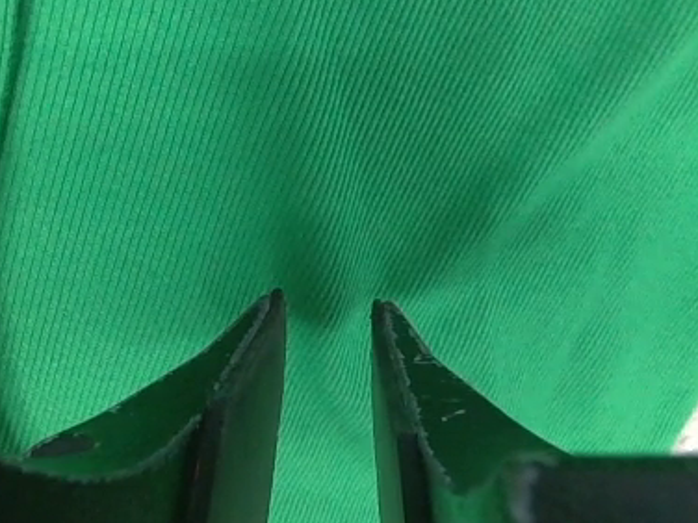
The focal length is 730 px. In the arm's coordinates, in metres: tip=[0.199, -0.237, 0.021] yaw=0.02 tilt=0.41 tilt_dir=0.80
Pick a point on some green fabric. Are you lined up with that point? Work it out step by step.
Green fabric: at (526, 60)
Where the gripper would land: (318, 292)
Offset right in the picture ≈ 0.040 m
Offset up in the picture ≈ 0.048 m
Picture right, in the arm's axes = (cos(yaw), sin(yaw)) = (cos(0.02), sin(0.02)) = (1.000, 0.020)
Picture up, in the arm's axes = (-sin(yaw), cos(yaw)) = (-0.020, 1.000)
Move = offset right × picture right + offset up × picture up = 0.040 × (1.000, 0.020) + 0.048 × (-0.020, 1.000) = (0.039, 0.049) m
Goal = tip + move = (0.199, -0.237) + (0.039, 0.049) = (0.238, -0.188) m
Distance to move = √(0.039² + 0.049²) = 0.063 m
Lined up (within 0.02 m)? 0.063 ≥ 0.02, so no
